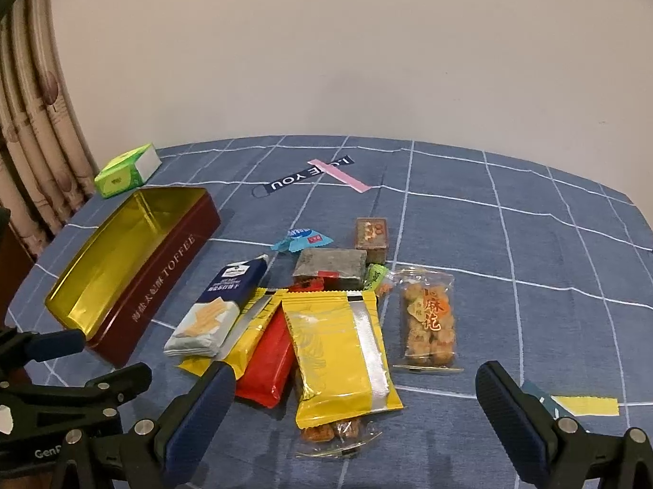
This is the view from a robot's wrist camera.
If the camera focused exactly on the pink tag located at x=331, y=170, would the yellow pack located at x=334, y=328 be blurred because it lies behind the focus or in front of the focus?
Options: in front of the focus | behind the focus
in front of the focus
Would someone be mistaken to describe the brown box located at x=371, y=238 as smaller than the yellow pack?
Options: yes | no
no
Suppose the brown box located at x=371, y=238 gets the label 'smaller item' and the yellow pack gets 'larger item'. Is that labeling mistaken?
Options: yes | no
no
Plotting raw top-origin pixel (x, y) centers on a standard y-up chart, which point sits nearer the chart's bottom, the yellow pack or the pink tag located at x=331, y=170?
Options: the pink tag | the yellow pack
the pink tag
